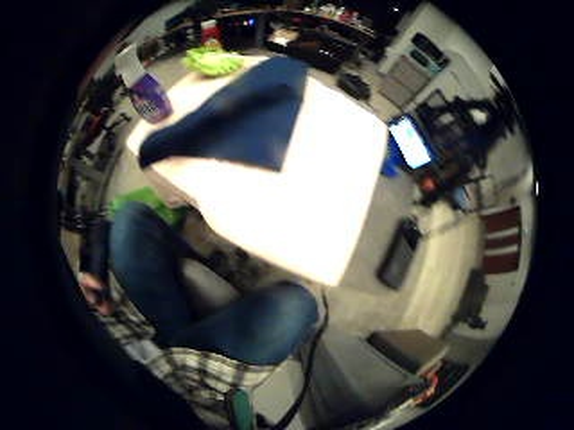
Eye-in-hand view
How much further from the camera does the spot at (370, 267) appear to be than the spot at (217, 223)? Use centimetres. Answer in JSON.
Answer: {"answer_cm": 3}
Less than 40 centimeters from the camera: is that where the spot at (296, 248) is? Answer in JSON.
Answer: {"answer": true}
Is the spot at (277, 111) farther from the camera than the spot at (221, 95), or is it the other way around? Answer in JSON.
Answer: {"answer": "spot at (277, 111)"}
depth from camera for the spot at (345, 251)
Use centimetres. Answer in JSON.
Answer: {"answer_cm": 21}
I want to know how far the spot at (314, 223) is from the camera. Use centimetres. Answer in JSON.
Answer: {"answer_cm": 21}
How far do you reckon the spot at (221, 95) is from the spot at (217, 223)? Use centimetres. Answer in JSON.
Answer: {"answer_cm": 21}
